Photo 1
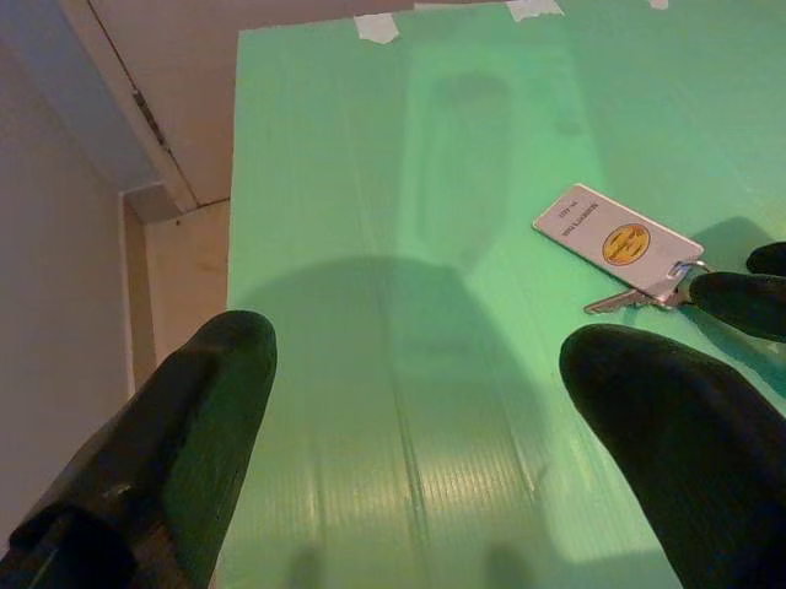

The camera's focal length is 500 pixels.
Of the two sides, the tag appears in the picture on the right.
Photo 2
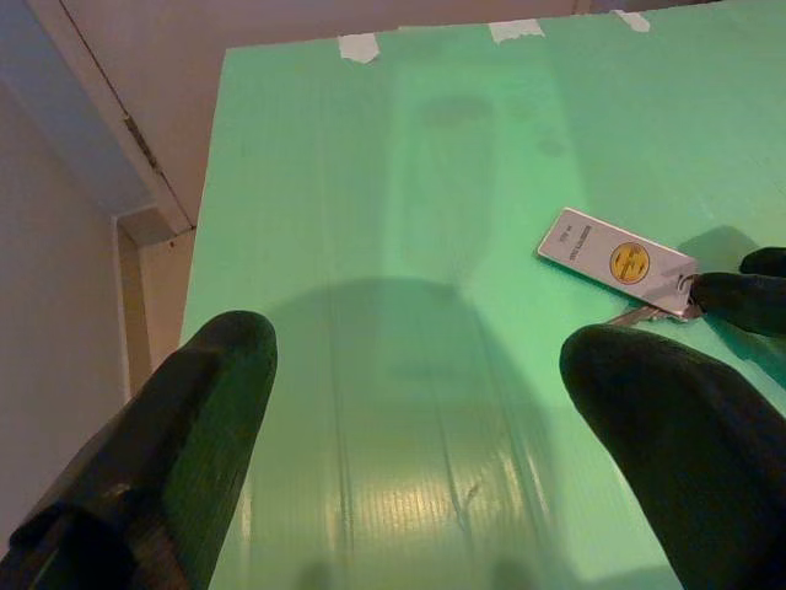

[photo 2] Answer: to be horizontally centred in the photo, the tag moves left.
